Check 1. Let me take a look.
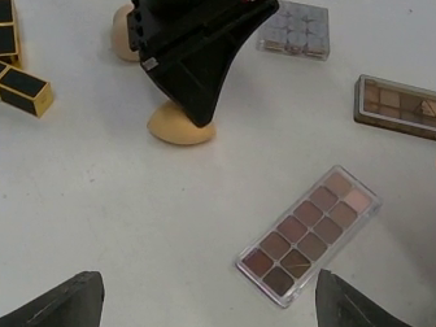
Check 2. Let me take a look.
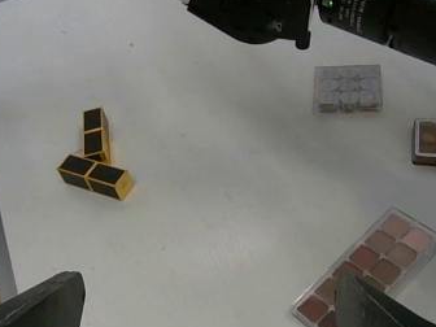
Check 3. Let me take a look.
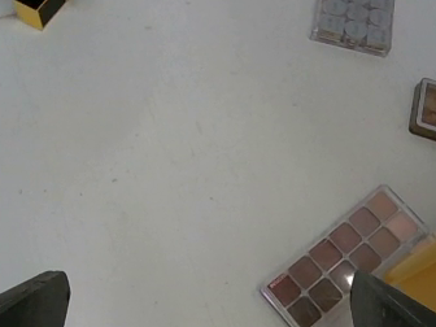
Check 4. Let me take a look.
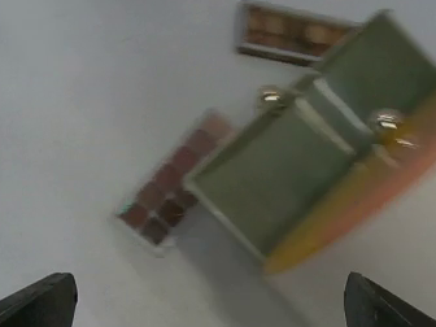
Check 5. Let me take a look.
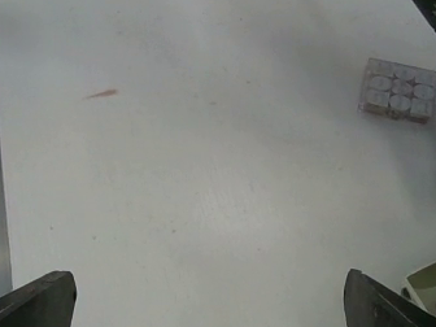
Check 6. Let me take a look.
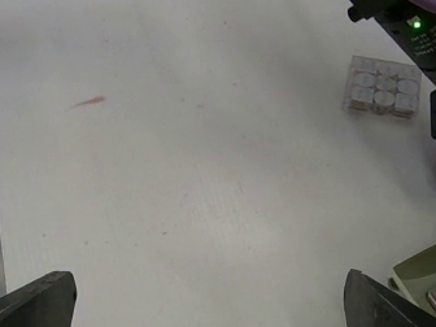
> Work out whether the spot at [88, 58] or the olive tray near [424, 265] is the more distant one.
The spot at [88, 58] is deeper.
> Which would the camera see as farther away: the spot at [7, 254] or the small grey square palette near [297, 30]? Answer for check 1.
the small grey square palette near [297, 30]
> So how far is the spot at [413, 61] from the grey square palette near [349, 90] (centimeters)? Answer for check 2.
9.1 cm or so.
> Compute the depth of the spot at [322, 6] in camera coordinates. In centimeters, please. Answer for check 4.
Depth: 48.1 cm.
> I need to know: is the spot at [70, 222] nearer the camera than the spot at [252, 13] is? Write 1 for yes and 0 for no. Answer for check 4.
1
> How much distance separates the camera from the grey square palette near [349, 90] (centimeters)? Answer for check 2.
Around 54.1 cm.
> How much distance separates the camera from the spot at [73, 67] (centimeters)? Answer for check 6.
That's 55.1 cm.
